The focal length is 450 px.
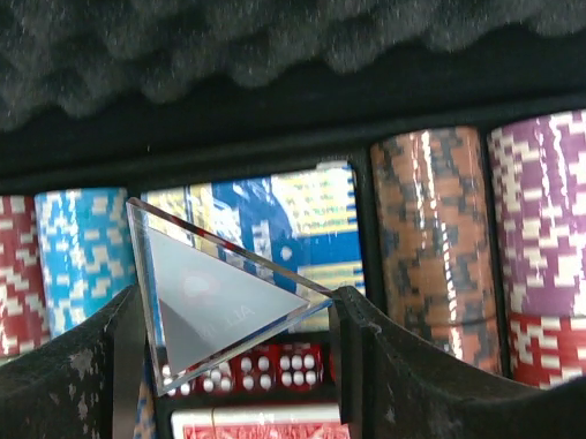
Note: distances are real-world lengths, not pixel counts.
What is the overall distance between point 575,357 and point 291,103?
132 millimetres

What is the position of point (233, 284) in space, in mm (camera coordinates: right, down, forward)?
(-19, 20, 139)

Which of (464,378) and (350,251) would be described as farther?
(350,251)

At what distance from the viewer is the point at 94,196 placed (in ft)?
0.587

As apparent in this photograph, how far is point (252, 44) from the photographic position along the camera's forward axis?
0.154 meters

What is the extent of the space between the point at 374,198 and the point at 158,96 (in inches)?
3.62

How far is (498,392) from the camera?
62 millimetres

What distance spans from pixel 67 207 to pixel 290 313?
0.101 m

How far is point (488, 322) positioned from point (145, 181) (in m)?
0.145

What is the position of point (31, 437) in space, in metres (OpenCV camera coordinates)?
(-0.041, 0.034, 0.067)

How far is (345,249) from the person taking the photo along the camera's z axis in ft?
0.593

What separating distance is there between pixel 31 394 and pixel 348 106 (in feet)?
0.453

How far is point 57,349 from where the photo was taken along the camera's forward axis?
8.8cm

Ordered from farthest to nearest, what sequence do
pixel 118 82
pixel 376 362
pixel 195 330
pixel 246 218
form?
1. pixel 246 218
2. pixel 118 82
3. pixel 195 330
4. pixel 376 362

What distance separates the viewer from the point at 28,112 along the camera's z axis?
0.580 feet

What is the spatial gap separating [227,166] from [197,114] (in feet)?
0.077

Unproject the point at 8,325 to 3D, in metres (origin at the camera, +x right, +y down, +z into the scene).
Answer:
(-0.121, 0.045, 0.183)

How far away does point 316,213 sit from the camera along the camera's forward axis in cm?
18.2

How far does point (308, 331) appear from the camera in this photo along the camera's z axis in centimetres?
18.4

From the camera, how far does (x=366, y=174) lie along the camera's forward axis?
0.181 meters

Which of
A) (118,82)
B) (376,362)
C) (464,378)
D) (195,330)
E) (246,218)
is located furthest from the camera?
(246,218)

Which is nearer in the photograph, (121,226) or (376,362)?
(376,362)

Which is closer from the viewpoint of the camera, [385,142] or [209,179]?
[385,142]
